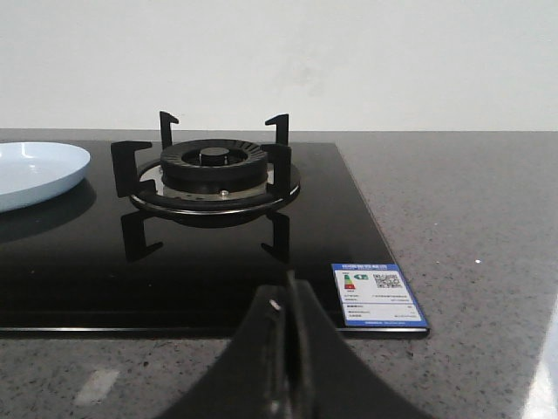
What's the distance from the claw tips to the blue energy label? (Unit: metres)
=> 0.164 m
